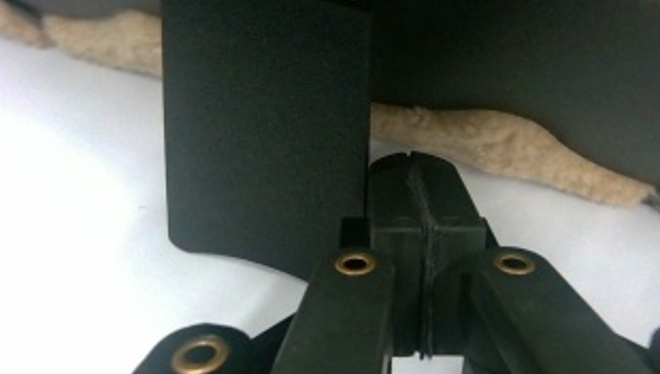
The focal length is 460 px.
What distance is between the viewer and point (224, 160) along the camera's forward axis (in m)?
0.127

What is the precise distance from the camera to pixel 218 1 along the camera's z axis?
12.3 centimetres

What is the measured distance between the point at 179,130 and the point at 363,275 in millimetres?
73

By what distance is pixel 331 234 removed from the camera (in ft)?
0.422

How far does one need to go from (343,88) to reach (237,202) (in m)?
0.048

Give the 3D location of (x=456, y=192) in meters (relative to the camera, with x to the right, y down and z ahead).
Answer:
(0.028, 0.001, 0.099)

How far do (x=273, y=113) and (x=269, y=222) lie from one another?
33mm

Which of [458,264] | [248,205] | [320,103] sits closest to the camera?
[458,264]

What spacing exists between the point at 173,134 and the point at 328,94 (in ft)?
0.149

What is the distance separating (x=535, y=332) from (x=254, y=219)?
91 millimetres

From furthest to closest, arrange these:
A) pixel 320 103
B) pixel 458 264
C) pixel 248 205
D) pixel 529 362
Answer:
pixel 248 205
pixel 320 103
pixel 458 264
pixel 529 362

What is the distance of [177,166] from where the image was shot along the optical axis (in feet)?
0.435

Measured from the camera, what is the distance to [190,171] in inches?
5.22

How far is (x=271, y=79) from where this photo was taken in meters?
0.123

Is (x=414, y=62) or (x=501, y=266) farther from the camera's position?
(x=414, y=62)

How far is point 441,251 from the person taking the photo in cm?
8.6

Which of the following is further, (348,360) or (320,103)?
(320,103)

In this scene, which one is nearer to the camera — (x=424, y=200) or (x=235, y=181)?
(x=424, y=200)

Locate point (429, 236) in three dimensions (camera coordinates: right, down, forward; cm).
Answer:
(1.9, 1.0, 8.6)

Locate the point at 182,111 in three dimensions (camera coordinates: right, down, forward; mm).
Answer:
(-37, -19, 123)

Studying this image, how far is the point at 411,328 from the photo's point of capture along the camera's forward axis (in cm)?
9.2

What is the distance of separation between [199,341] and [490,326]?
0.144 feet

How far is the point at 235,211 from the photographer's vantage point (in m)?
0.136
